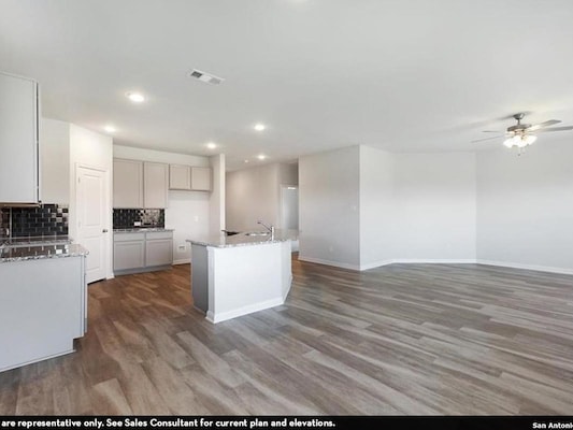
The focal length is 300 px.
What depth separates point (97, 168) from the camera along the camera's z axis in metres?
5.43

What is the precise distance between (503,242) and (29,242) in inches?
333

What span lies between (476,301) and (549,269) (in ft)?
10.7

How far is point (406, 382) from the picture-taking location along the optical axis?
2.11m

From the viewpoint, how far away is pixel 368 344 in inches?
108

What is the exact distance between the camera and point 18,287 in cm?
255

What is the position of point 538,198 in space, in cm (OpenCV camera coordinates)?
(524, -35, 584)

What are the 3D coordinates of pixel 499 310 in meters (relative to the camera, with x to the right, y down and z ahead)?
(2.69, 1.20, 3.58)

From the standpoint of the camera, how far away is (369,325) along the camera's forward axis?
320 cm

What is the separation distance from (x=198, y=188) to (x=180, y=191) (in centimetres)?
43

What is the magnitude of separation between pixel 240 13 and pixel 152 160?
17.4 ft

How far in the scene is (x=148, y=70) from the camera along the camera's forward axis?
9.81ft

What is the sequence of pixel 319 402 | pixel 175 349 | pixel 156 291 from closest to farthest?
pixel 319 402
pixel 175 349
pixel 156 291

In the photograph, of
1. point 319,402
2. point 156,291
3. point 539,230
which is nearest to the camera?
point 319,402

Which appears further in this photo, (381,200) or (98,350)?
(381,200)

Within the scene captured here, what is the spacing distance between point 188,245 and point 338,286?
4.12 m

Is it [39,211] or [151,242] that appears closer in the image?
[39,211]

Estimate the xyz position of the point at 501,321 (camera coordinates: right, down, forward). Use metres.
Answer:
(2.43, 1.21, 3.19)

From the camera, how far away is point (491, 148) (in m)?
6.33

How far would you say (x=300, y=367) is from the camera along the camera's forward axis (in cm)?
237

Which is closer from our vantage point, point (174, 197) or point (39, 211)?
point (39, 211)

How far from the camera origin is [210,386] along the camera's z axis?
215cm

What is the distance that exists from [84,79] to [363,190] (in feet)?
15.9
